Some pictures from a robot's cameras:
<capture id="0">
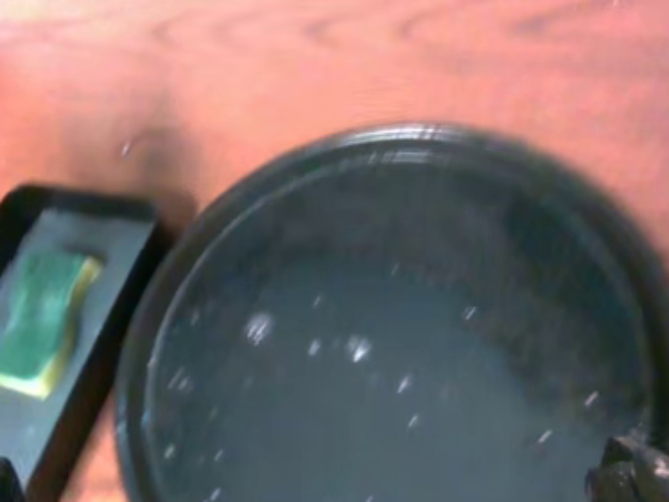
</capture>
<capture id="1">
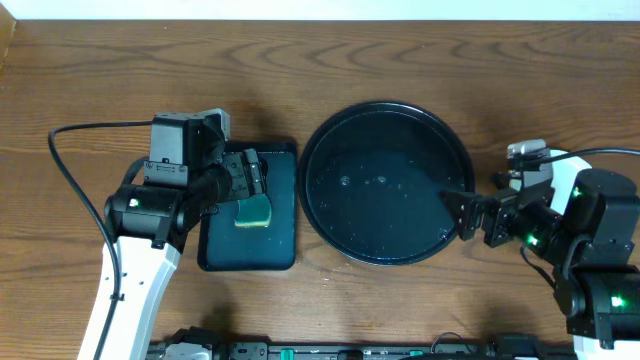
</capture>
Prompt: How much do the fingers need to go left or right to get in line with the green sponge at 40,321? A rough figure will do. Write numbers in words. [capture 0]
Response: Left by twenty-one centimetres

